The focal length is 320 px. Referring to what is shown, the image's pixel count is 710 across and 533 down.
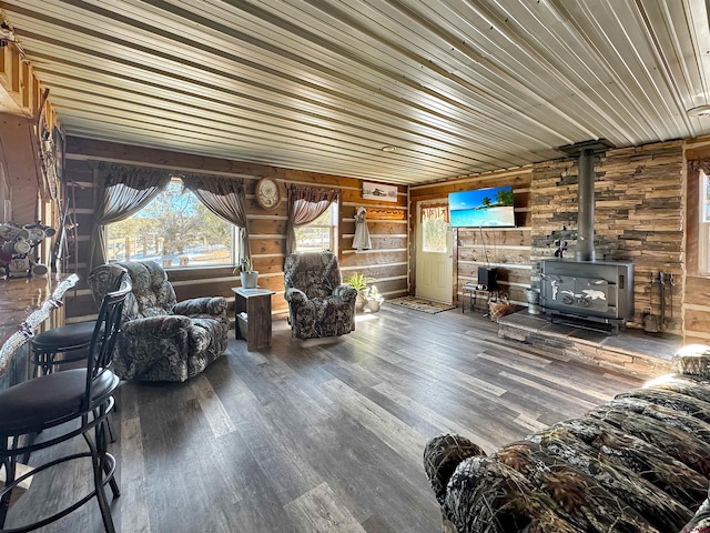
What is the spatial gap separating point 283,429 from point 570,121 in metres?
3.75

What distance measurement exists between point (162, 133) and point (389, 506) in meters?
3.95

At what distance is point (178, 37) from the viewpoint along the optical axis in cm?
187

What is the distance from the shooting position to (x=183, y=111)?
9.54 ft

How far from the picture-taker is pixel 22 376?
2266 millimetres

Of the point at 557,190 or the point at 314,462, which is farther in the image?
the point at 557,190

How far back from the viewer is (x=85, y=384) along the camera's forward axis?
4.65 feet

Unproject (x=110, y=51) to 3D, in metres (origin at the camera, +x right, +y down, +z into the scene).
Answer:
(-1.50, -1.32, 2.00)

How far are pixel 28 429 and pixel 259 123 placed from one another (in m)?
2.85

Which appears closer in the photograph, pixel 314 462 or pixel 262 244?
pixel 314 462

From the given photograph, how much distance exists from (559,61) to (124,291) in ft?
9.34

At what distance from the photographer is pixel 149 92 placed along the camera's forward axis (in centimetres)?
254

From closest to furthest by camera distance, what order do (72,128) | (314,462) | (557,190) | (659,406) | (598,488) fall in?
(598,488), (659,406), (314,462), (72,128), (557,190)

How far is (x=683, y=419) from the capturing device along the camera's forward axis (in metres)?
1.45

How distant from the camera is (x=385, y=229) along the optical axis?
6.54 metres

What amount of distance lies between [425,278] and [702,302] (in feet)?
12.9

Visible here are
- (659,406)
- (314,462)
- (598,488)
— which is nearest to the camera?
(598,488)

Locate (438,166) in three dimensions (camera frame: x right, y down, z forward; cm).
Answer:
(131, -157, 507)

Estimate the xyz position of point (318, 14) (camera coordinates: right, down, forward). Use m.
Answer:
(-0.19, -1.29, 1.67)

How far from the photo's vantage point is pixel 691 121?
10.3 feet

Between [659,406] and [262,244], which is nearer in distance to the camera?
[659,406]

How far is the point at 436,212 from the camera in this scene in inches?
254

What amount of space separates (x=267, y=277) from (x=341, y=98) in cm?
308
